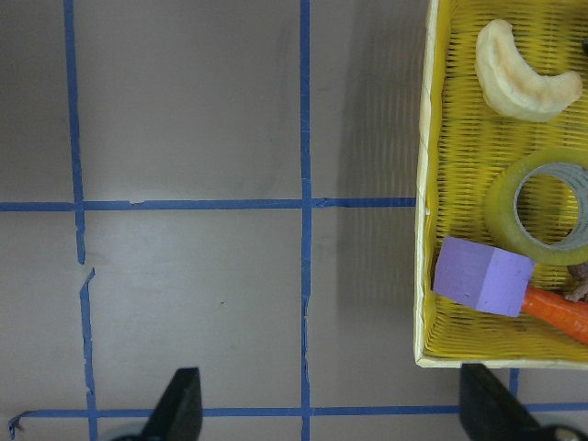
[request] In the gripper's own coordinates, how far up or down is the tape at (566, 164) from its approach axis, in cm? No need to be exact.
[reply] Shift 9 centimetres up.
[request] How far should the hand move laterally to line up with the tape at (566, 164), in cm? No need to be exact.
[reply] 24 centimetres to the right, roughly.
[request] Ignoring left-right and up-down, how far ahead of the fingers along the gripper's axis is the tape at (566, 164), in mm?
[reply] 251 millimetres or so.
